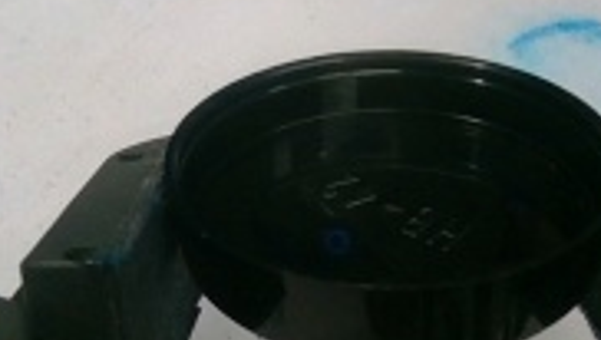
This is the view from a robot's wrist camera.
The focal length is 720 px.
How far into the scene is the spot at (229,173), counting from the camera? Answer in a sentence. The spot at (229,173) lies at roughly 9.3 cm from the camera.
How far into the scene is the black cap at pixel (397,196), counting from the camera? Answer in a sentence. The black cap at pixel (397,196) lies at roughly 9.4 cm from the camera.
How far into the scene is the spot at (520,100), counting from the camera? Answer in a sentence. The spot at (520,100) lies at roughly 9.2 cm from the camera.
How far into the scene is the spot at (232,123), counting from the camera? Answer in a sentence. The spot at (232,123) lies at roughly 9.2 cm from the camera.
